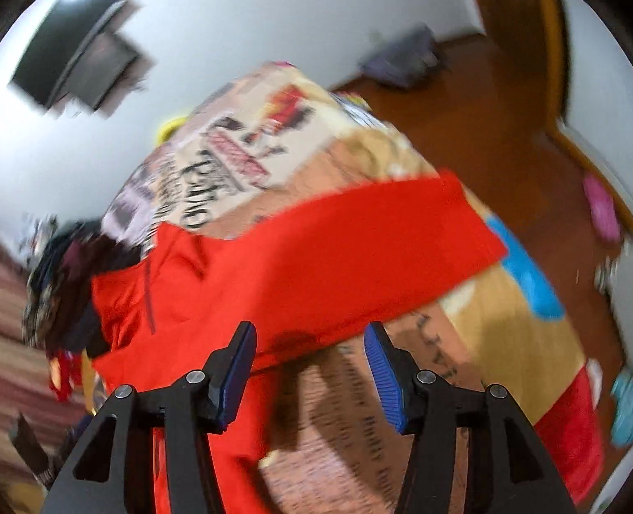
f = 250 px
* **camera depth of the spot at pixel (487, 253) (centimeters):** 15.6
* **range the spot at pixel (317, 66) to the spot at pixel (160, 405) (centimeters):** 151.1
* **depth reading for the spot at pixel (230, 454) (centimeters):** 12.0
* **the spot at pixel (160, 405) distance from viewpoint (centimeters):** 5.8
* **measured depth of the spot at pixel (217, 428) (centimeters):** 5.8
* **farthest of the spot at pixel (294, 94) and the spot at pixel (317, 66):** spot at pixel (317, 66)
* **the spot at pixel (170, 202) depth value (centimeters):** 50.5
